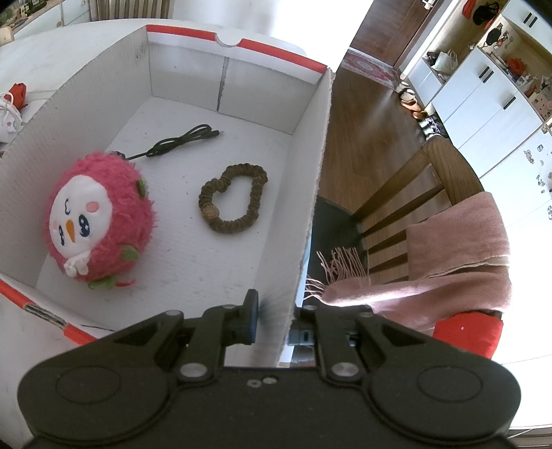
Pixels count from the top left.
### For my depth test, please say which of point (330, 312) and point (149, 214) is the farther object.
point (149, 214)

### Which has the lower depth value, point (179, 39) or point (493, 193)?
point (179, 39)

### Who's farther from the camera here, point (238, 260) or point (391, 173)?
point (391, 173)

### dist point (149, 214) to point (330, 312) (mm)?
140 mm

